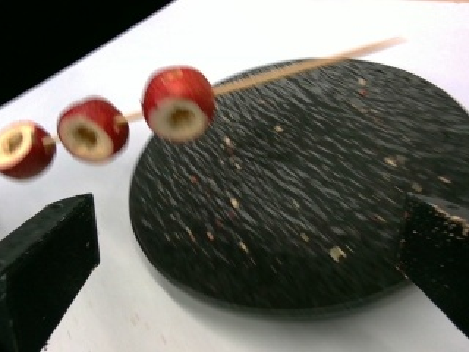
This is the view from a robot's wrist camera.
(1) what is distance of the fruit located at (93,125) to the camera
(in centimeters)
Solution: ~14.2 centimetres
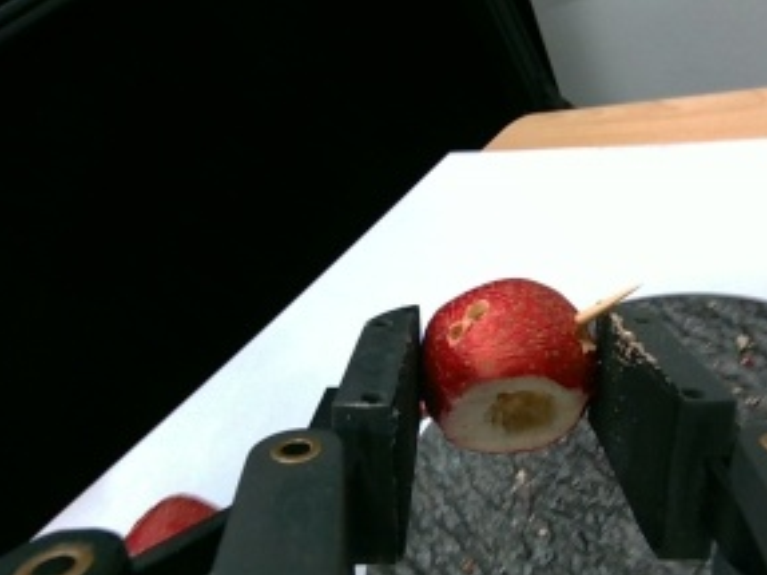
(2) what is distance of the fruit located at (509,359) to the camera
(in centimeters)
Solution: ~8.7 centimetres
